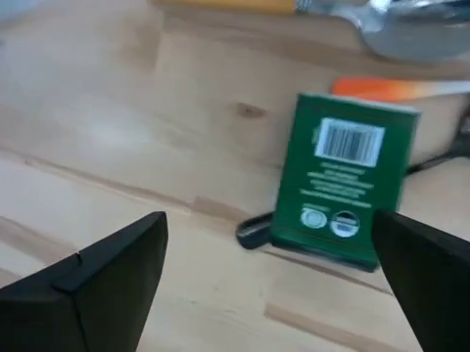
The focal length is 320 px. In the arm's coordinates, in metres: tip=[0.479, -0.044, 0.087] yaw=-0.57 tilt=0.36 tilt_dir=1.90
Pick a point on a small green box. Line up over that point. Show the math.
Small green box: at (342, 181)
Going straight down, the gripper lands at: (299, 196)
Gap right in the image ≈ 0.021 m
Gap up in the image ≈ 0.009 m
Image right, in the arm's axes = (cos(yaw), sin(yaw)) = (cos(-0.57), sin(-0.57)) = (0.842, -0.540)
Image up, in the arm's axes = (-sin(yaw), cos(yaw)) = (0.540, 0.842)
Move = gap right * image right + gap up * image up = 0.021 * (0.842, -0.540) + 0.009 * (0.540, 0.842) = (0.023, -0.004) m
New position = tip + move = (0.479, -0.044) + (0.023, -0.004) = (0.502, -0.048) m
Length of the move = sqrt(0.023^2 + (-0.004)^2) = 0.023 m
Lined up already (within 0.02 m)? 0.023 >= 0.02, so no
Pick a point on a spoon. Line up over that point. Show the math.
Spoon: at (430, 23)
Going straight down, the gripper lands at: (299, 196)
Gap right in the image ≈ 0.058 m
Gap up in the image ≈ 0.084 m
Image right, in the arm's axes = (cos(yaw), sin(yaw)) = (cos(-0.57), sin(-0.57)) = (0.842, -0.540)
Image up, in the arm's axes = (-sin(yaw), cos(yaw)) = (0.540, 0.842)
Move = gap right * image right + gap up * image up = 0.058 * (0.842, -0.540) + 0.084 * (0.540, 0.842) = (0.094, 0.039) m
New position = tip + move = (0.479, -0.044) + (0.094, 0.039) = (0.573, -0.005) m
Length of the move = sqrt(0.094^2 + 0.039^2) = 0.102 m
Lined up already (within 0.02 m)? 0.102 >= 0.02, so no
